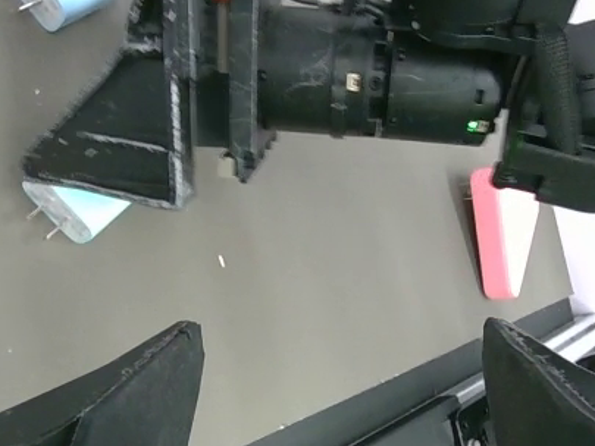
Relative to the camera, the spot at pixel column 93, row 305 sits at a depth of 316 mm.
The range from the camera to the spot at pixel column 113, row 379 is 103 mm.
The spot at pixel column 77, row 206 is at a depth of 294 mm.
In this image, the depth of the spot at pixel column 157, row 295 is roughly 343 mm.
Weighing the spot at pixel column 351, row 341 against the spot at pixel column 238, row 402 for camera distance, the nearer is the spot at pixel column 238, row 402.
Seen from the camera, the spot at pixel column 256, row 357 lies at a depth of 381 mm.
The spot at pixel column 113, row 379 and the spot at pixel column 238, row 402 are 276 mm apart.
